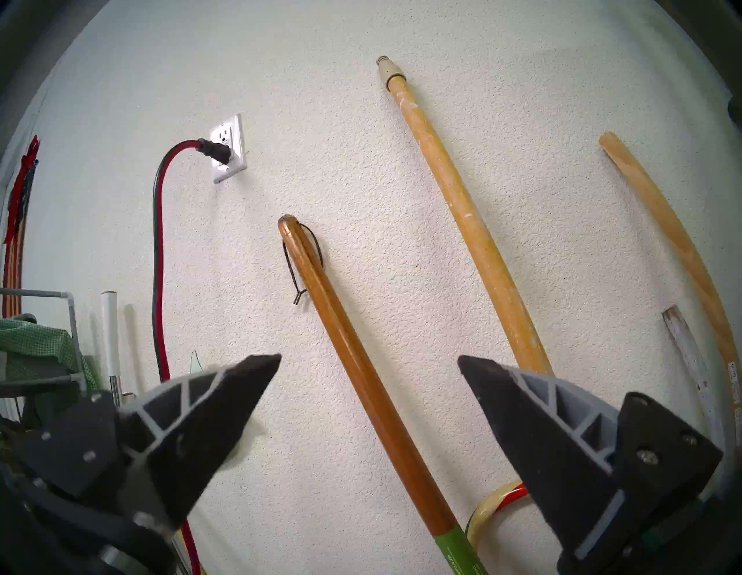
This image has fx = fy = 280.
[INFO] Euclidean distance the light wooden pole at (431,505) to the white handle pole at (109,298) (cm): 62
